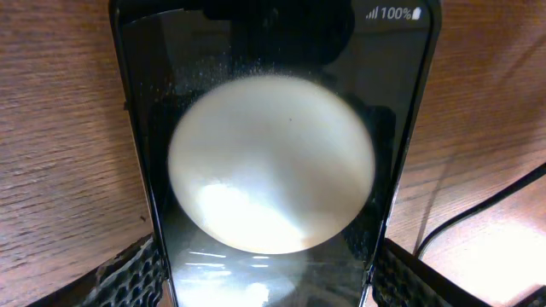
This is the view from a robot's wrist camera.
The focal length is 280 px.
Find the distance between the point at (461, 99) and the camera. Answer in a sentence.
I'd say 14.5 cm.
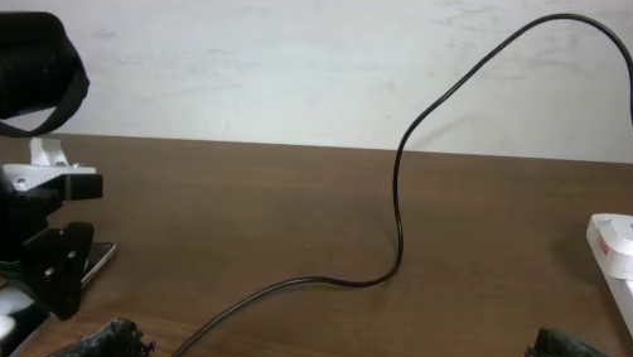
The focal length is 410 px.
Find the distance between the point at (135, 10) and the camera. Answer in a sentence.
I'd say 64.5 cm.
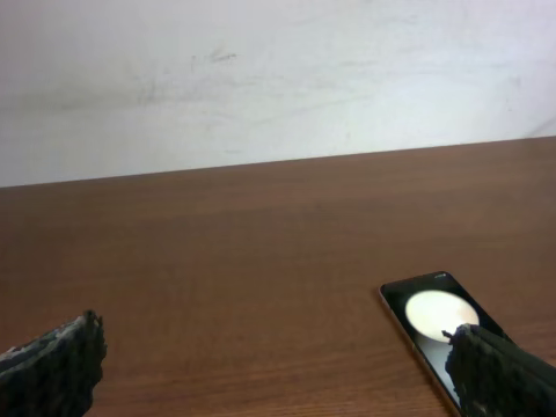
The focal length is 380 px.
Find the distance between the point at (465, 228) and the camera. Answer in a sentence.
I'd say 42.2 cm.
